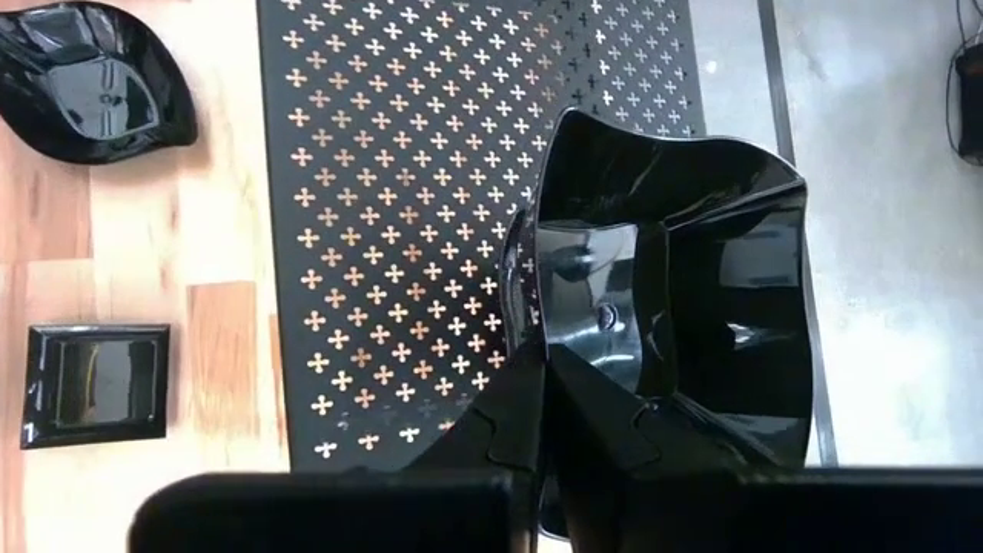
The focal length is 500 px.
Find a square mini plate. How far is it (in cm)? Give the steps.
Location: (97, 366)
Edges: (94, 326), (94, 441)
Apparent size = 441 − 326 = 115 px
Real size ≈ 6.0 cm
Distance from the camera = focal length × real size / apparent size = 500 × 6.0 / 115 = 26.1 cm
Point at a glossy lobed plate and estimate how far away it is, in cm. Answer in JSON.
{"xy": [97, 106], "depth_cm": 25.8}
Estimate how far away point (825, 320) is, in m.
1.544
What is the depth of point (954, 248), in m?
1.806
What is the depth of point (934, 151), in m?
1.834
